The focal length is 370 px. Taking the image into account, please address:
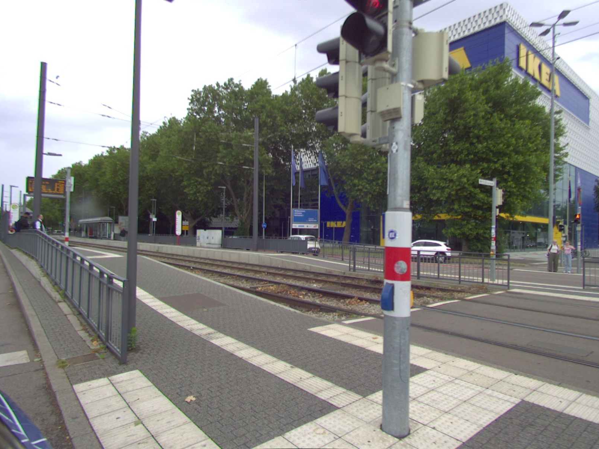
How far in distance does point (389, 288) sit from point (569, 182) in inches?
1639

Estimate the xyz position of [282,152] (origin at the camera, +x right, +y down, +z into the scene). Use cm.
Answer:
(-221, -895, 4783)

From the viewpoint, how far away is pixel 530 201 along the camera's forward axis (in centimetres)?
3101

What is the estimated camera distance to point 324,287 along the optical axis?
37.7 ft

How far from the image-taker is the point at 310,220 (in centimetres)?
4172

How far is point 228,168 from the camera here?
134 ft

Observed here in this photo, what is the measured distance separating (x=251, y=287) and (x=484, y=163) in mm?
25362

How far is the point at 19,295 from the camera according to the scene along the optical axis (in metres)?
8.02

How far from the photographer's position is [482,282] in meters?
12.5

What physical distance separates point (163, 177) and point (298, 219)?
24499 mm

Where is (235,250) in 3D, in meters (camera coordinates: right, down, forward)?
(-4.63, 1.81, 27.24)

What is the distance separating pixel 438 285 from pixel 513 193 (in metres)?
21.6

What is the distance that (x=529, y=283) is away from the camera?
41.3 feet

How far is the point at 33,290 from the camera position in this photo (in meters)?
8.76

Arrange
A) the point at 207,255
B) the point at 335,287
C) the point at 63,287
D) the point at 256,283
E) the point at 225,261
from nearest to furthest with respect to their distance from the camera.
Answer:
the point at 63,287 < the point at 335,287 < the point at 256,283 < the point at 225,261 < the point at 207,255

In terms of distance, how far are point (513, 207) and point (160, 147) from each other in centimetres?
4932

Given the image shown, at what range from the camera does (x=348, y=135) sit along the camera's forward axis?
2796 millimetres

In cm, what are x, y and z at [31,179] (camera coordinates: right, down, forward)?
(-1333, -217, 1875)

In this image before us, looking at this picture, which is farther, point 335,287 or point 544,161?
point 544,161

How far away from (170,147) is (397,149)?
1321 inches

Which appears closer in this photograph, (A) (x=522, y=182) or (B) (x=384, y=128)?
(B) (x=384, y=128)

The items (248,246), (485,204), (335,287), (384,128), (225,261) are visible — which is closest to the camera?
(384,128)

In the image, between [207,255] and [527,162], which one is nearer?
[207,255]
